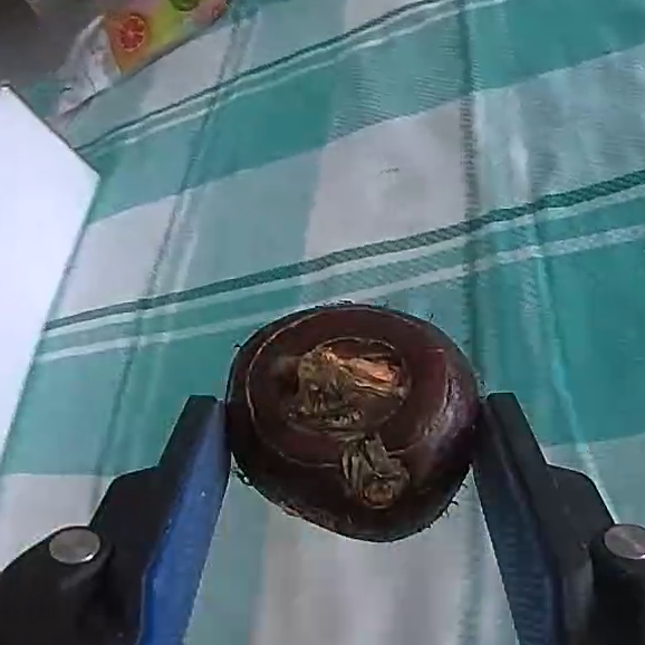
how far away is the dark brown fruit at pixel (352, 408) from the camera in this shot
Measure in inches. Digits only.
4.3
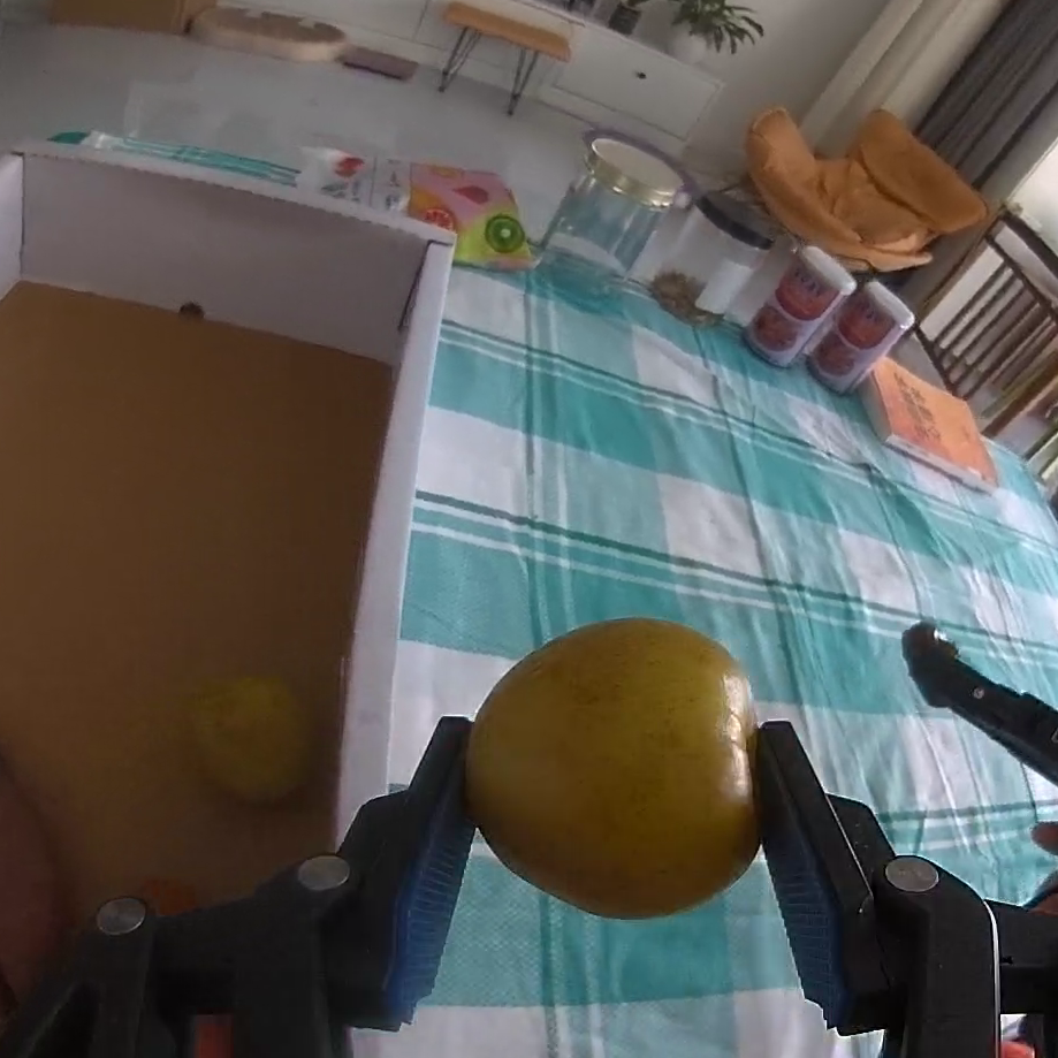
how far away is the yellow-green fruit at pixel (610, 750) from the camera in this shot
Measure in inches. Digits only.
3.7
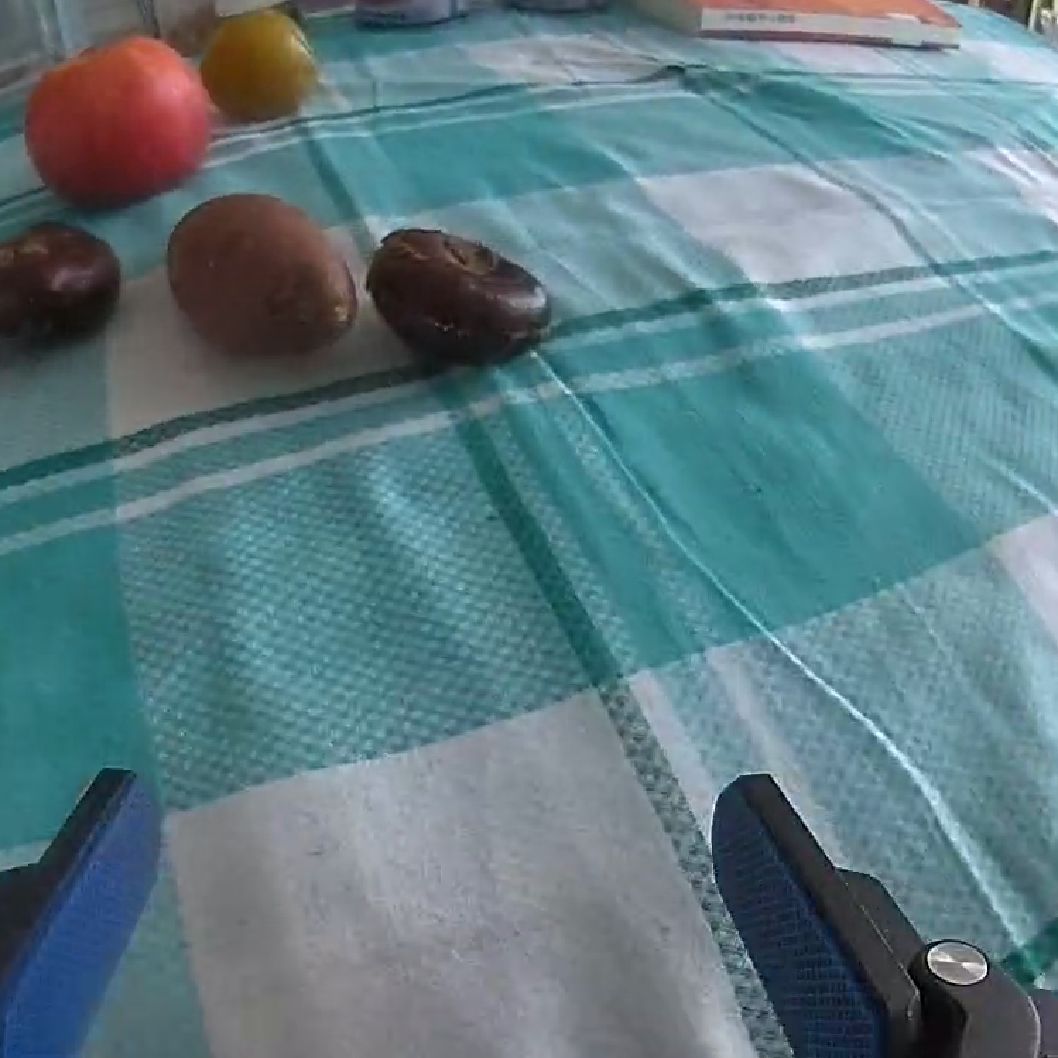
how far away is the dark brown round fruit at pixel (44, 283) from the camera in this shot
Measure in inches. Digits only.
8.3
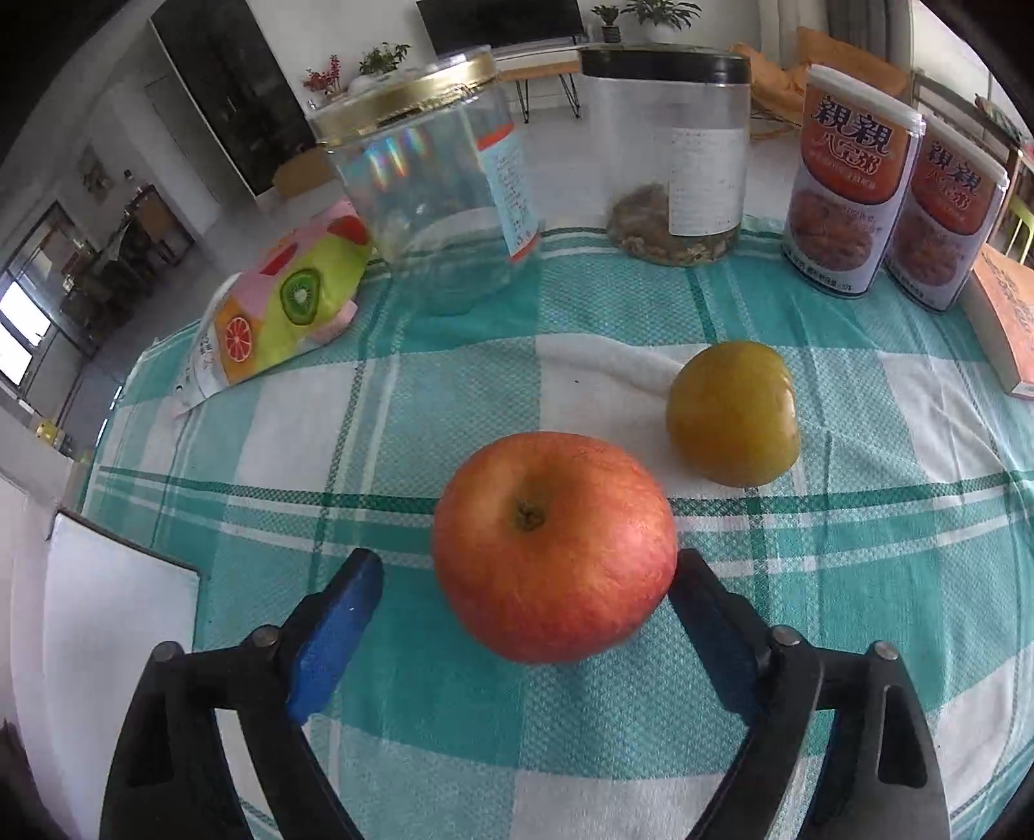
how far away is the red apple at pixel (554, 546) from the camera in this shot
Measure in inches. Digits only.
3.0
